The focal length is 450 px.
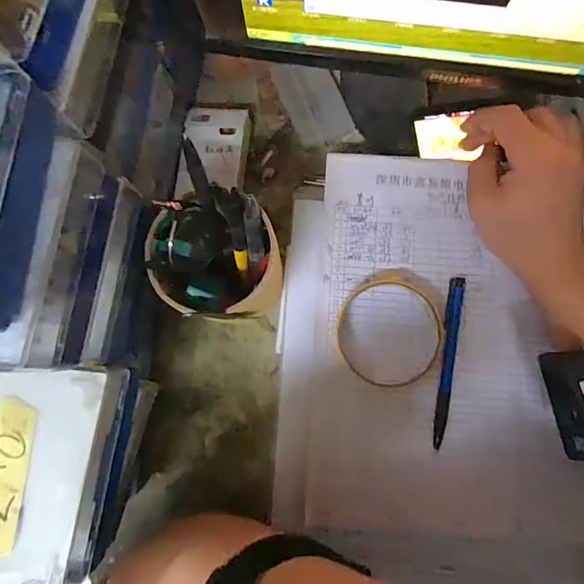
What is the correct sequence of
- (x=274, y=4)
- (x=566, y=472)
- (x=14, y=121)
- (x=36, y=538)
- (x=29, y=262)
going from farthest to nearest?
1. (x=566, y=472)
2. (x=274, y=4)
3. (x=36, y=538)
4. (x=29, y=262)
5. (x=14, y=121)

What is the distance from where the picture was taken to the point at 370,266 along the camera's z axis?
15.06 inches

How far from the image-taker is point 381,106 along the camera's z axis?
1.328 ft

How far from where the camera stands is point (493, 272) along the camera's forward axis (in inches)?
14.80

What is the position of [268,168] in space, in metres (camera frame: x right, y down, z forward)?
(-0.021, -0.117, 0.411)

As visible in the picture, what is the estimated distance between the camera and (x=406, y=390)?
37.1cm

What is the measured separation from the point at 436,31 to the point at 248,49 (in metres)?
0.153

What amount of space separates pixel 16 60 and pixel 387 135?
0.313 m

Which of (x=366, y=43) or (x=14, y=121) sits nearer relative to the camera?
(x=14, y=121)

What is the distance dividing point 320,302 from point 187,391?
13.4cm

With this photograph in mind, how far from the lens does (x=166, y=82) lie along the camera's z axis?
341mm

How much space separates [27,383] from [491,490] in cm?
33.2

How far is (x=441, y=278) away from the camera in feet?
1.235

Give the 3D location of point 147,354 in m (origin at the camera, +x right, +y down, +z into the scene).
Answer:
(-0.118, 0.049, 0.387)

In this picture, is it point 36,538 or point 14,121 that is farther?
point 36,538

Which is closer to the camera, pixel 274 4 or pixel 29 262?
pixel 29 262

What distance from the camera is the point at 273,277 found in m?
0.400

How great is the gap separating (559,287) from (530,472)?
148mm

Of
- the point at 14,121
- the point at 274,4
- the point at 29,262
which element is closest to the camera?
the point at 14,121

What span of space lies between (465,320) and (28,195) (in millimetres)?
320

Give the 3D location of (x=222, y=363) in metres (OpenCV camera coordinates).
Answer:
(-0.059, 0.058, 0.400)

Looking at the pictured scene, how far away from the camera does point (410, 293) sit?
0.372m

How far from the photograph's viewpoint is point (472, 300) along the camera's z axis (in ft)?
1.235
